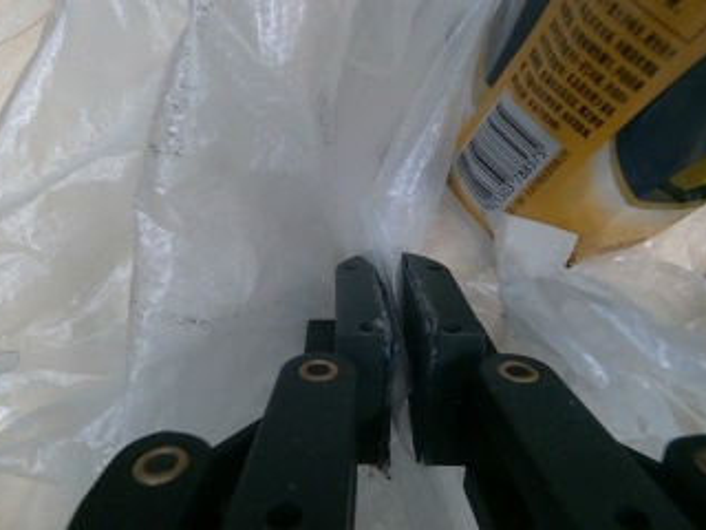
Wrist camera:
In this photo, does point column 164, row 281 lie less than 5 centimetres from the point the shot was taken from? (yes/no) No.
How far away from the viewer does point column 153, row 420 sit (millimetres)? About 92 millimetres.
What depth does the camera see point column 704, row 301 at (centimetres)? About 9.9 centimetres.
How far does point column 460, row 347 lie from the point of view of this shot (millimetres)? About 73 millimetres.
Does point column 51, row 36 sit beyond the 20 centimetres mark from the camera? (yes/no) No.
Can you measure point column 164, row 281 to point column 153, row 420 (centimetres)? About 2.7 centimetres.
